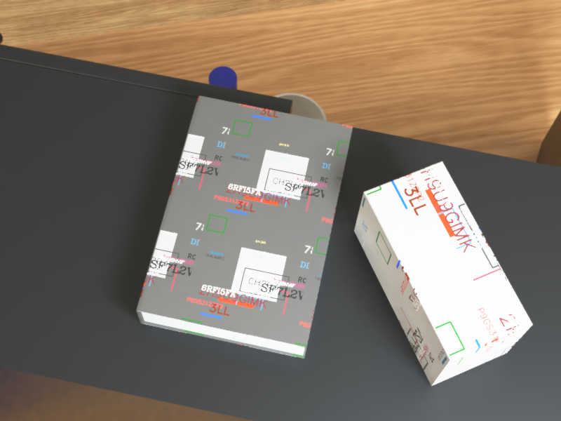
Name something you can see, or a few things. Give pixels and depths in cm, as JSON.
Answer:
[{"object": "box", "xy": [439, 273], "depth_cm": 65.7}]

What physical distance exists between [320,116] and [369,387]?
0.525 metres

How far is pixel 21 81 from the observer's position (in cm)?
79.5

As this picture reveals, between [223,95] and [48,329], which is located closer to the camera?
[48,329]

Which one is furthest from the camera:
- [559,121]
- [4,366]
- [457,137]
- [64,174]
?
[457,137]

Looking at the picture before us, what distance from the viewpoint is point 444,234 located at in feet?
2.193

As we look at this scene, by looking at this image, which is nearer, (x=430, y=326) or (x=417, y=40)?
(x=430, y=326)

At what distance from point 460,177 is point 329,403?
21.2 cm

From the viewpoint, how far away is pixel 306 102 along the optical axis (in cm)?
117.2

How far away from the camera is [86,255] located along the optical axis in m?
0.735

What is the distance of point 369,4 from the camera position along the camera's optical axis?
1.328m

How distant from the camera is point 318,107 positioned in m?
1.162

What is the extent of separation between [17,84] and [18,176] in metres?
0.085

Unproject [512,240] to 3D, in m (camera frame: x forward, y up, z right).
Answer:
(0.748, -0.023, 0.181)

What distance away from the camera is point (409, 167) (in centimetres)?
77.2

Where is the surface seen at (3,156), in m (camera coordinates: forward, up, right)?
(0.767, 0.043, -0.222)

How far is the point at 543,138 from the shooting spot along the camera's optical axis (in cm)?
125.1

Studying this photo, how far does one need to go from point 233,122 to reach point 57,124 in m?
0.147
